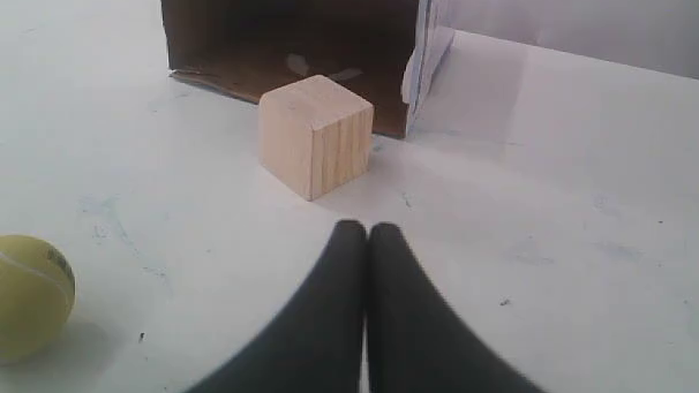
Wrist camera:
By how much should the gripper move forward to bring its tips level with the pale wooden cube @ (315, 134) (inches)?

9.8 in along the approach axis.

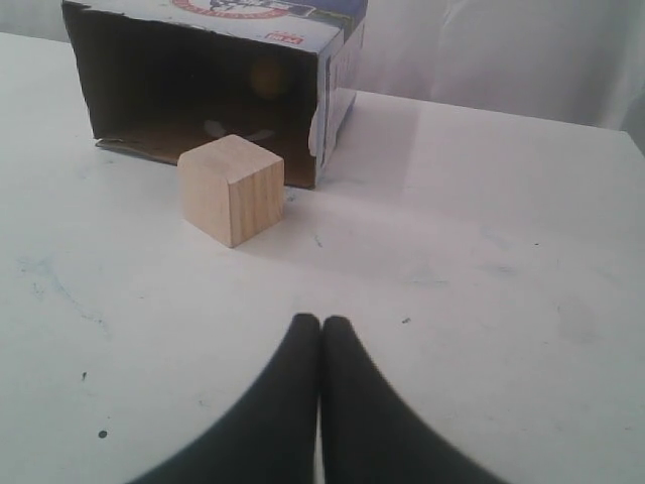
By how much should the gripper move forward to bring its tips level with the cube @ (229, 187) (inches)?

9.8 in along the approach axis.

